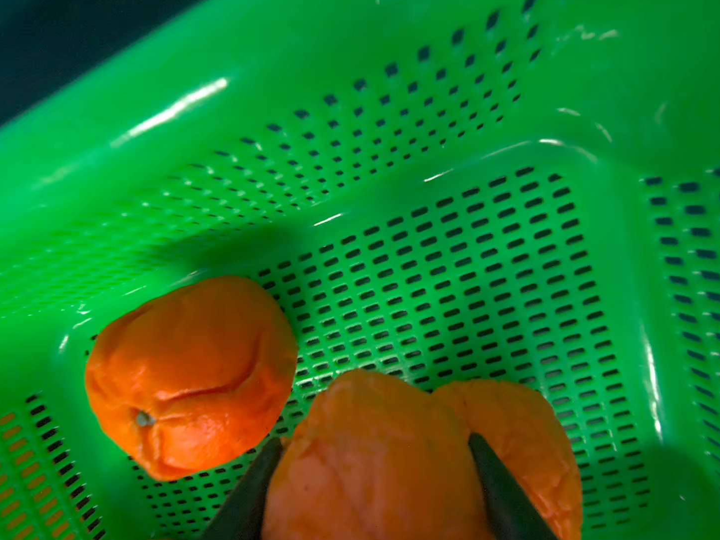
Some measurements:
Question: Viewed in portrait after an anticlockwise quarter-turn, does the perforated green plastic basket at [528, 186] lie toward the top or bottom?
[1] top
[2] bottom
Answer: [1]

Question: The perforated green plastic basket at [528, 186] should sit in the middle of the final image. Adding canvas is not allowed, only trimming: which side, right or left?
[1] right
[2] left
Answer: [2]

